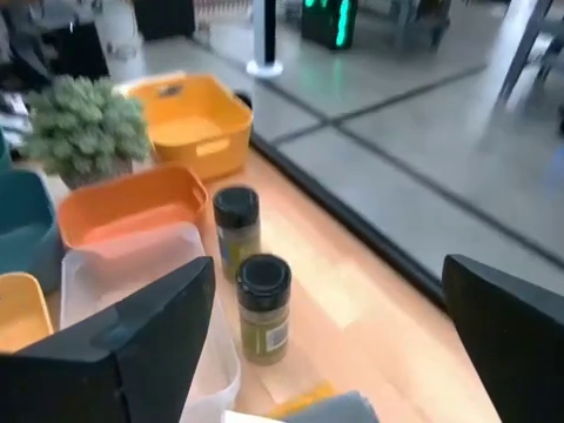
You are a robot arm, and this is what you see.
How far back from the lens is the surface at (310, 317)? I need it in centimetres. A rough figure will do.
Estimated at 39 cm.
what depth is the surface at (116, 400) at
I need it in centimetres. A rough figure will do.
It's 6 cm away.
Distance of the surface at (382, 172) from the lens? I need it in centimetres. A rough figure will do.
I'd say 196 cm.
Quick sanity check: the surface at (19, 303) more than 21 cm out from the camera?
Yes
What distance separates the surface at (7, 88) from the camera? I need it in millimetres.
Somewhere near 436 mm.
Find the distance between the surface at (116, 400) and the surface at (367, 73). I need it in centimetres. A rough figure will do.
I'd say 318 cm.
